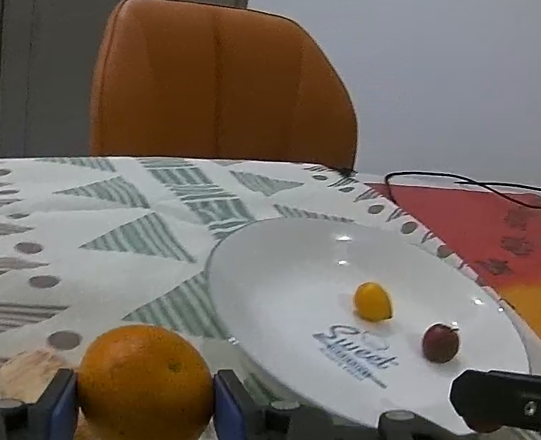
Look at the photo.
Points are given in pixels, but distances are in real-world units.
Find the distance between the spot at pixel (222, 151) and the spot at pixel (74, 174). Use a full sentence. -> The 3D distance between the spot at pixel (222, 151) and the spot at pixel (74, 174) comes to 0.431 m.
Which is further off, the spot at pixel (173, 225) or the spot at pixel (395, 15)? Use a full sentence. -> In terms of distance to the camera, between the spot at pixel (173, 225) and the spot at pixel (395, 15) the larger belongs to the spot at pixel (395, 15).
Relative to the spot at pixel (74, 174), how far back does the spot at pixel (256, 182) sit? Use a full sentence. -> Behind the spot at pixel (74, 174), at a greater camera distance, sits the spot at pixel (256, 182), by 0.084 m.
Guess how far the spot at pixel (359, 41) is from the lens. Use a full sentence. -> The spot at pixel (359, 41) appears at a camera distance of 1.325 m.
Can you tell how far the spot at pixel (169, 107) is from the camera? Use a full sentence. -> Relative to the camera, the spot at pixel (169, 107) sits at a depth of 0.757 m.
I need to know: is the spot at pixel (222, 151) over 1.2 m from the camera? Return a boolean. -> False
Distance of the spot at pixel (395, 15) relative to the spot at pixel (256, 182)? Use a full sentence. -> The straight-line distance between the spot at pixel (256, 182) and the spot at pixel (395, 15) is 0.880 m.
